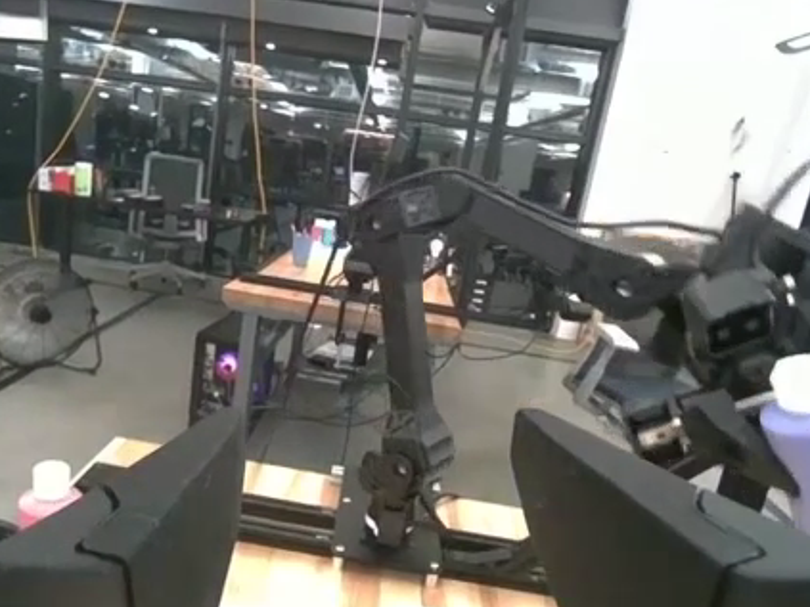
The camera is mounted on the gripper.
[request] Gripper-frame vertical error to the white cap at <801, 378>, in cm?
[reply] down: 10.1
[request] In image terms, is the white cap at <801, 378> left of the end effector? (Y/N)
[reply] N
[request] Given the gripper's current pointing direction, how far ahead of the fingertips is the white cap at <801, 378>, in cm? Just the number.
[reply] 23.4
